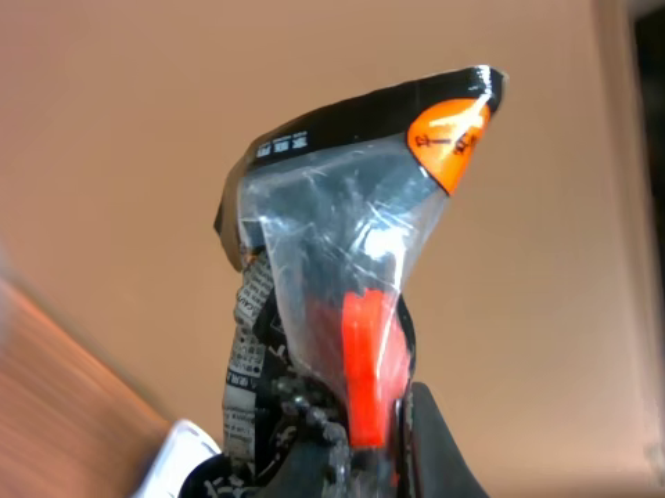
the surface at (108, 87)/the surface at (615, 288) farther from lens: the surface at (615, 288)
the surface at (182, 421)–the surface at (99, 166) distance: 41.0 centimetres
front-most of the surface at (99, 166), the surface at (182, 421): the surface at (99, 166)
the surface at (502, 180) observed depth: 52.4 centimetres
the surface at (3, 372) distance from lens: 53.5 centimetres
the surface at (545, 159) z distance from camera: 50.9 centimetres
